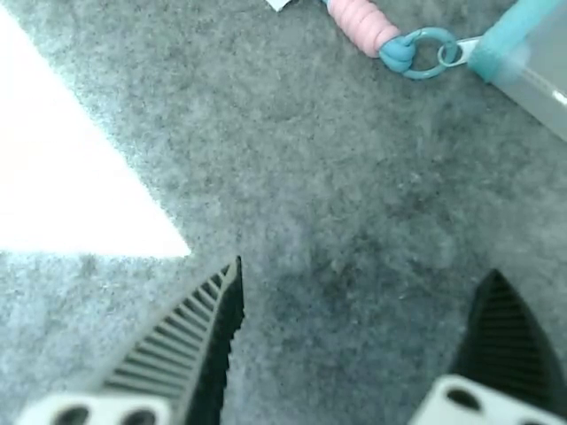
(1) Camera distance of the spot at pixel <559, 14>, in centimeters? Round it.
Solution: Approximately 14 cm.
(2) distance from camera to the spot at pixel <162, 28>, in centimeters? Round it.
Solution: Approximately 17 cm.
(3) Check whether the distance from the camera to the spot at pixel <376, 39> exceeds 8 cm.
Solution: Yes.
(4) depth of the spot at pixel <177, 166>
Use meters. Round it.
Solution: Approximately 0.16 m.
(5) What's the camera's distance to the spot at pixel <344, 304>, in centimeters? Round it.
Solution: Approximately 14 cm.
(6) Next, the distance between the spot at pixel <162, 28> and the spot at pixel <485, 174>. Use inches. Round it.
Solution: Approximately 6 in.
